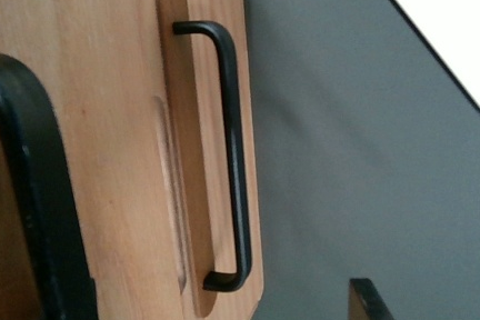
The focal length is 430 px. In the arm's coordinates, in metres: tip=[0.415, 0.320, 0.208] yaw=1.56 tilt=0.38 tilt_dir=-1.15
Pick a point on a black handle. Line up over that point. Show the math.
Black handle: at (226, 282)
Going straight down, the gripper lands at: (326, 129)
Error right in the image ≈ -0.038 m
Error up in the image ≈ -0.069 m
Image right, in the arm's axes = (cos(yaw), sin(yaw)) = (cos(1.56), sin(1.56)) = (0.011, 1.000)
Image up, in the arm's axes = (-sin(yaw), cos(yaw)) = (-1.000, 0.011)
Move = error right × image right + error up × image up = -0.038 × (0.011, 1.000) + (-0.069) × (-1.000, 0.011) = (0.069, -0.039) m
Goal = tip + move = (0.415, 0.320) + (0.069, -0.039) = (0.484, 0.281) m
Distance to move = √(0.069² + (-0.039)²) = 0.079 m
Already lined up (within 0.02 m)? 0.079 ≥ 0.02, so no
